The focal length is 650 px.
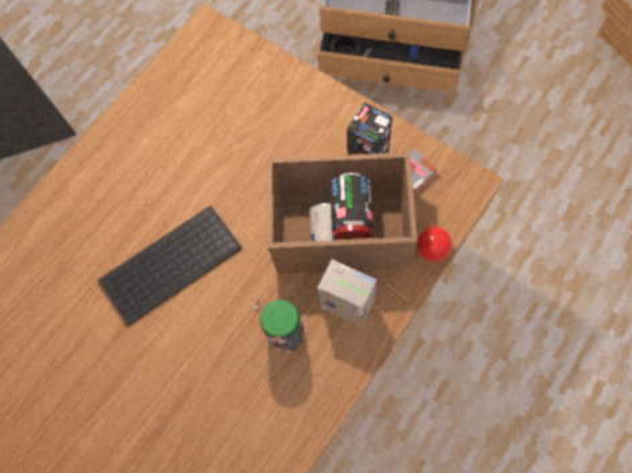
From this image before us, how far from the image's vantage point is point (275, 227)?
4.523 ft

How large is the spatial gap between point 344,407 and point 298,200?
485mm

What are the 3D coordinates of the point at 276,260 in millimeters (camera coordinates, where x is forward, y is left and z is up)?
(1382, 83, -51)

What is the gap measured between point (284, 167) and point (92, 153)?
512 mm

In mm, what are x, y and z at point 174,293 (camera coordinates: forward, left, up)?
(1453, 313, -127)

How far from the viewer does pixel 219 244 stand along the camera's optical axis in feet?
4.862

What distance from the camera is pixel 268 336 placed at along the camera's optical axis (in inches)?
50.43

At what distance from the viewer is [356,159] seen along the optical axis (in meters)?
1.370

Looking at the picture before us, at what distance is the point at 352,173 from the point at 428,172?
21.6cm

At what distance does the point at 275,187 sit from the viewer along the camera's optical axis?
1420 mm

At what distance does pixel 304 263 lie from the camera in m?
1.403

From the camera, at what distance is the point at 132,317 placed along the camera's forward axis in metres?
1.435

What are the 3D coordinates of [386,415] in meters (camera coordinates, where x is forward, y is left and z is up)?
(2.146, -0.234, -0.598)

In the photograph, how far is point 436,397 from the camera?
7.076ft

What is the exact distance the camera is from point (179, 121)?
1.621 metres

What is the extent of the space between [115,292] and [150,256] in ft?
0.355

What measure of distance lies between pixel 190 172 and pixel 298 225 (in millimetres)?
294

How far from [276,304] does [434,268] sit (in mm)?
387
